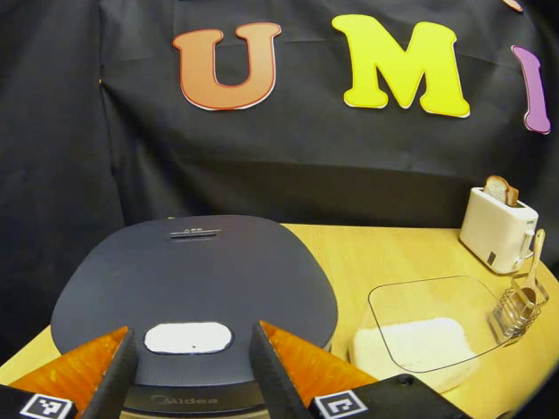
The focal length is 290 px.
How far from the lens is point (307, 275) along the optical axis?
20.6 centimetres

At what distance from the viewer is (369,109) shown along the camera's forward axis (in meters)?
0.653

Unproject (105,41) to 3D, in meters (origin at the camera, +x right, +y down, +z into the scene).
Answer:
(-0.502, -0.635, 0.633)

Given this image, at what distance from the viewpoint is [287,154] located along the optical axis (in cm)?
72.7

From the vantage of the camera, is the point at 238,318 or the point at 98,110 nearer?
the point at 238,318

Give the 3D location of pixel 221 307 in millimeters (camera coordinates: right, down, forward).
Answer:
(-34, 71, 168)

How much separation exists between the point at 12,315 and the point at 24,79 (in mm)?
851

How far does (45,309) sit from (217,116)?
0.897m

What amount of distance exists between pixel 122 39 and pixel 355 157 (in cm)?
79.8

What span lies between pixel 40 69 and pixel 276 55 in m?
0.683

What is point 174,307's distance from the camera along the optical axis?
0.534 feet

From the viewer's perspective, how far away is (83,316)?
0.138 meters

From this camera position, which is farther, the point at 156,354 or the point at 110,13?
the point at 110,13

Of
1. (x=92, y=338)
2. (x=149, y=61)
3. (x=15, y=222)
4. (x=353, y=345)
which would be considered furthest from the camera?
(x=149, y=61)

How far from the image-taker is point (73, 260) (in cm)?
71.6

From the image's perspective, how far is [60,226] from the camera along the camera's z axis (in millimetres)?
666

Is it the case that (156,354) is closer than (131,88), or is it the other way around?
(156,354)

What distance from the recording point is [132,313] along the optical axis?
151 millimetres

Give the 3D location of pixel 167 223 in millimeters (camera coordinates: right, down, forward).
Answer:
(-122, 17, 291)

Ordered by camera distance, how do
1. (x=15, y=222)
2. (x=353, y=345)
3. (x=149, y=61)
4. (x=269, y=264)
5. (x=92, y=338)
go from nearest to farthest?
(x=92, y=338), (x=269, y=264), (x=353, y=345), (x=15, y=222), (x=149, y=61)

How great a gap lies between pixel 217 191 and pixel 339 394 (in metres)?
0.767

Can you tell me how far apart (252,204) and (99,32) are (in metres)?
0.831

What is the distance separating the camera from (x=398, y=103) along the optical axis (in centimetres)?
62.7
